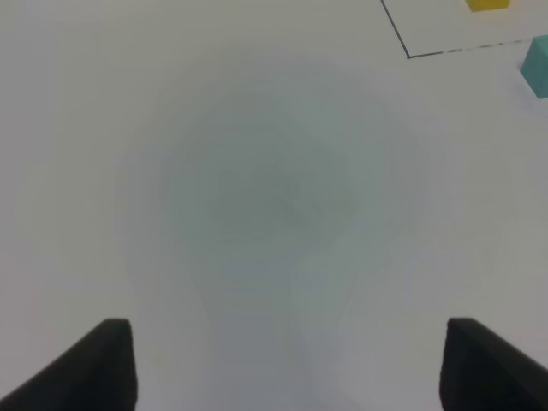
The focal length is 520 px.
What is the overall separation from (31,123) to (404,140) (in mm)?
329

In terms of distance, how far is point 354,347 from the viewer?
0.350 m

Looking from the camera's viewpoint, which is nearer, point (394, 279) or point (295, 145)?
point (394, 279)

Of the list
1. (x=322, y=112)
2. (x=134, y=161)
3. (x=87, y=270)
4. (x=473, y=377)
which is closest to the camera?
(x=473, y=377)

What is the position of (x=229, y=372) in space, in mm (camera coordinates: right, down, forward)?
(-32, 107, 340)

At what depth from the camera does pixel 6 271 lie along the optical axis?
37.9 centimetres

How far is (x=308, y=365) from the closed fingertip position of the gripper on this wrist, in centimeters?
23.2

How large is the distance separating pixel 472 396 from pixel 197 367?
0.902 ft

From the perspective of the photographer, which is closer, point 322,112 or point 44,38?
point 322,112

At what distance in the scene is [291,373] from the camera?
34.0 cm

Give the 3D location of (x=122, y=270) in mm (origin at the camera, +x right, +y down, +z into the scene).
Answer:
(-114, 45, 381)

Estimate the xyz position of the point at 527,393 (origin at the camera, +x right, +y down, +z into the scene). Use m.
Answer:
(0.042, 0.031, 0.088)

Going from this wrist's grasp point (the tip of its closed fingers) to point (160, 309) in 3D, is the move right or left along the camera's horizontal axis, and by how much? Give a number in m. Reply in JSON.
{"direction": "left", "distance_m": 0.086}

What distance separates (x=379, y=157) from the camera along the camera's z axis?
445 mm

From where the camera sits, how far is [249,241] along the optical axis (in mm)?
397

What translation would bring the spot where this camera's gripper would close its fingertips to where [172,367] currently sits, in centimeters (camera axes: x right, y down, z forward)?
(-7.2, 7.3, 21.5)

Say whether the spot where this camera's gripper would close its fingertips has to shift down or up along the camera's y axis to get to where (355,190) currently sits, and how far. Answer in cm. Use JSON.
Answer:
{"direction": "up", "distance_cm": 4.5}

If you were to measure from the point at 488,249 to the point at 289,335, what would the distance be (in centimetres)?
16.6

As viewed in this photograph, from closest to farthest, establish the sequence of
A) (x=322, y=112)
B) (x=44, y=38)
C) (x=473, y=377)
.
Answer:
1. (x=473, y=377)
2. (x=322, y=112)
3. (x=44, y=38)

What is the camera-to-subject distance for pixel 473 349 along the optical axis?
104 millimetres

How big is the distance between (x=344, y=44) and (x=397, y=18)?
0.072 metres

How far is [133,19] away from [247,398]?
0.408 metres

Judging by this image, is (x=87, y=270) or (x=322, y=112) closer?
(x=87, y=270)

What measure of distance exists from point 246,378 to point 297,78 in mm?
289

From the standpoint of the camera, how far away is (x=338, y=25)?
1.794ft

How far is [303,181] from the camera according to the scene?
0.430 m

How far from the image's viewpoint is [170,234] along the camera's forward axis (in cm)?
40.0
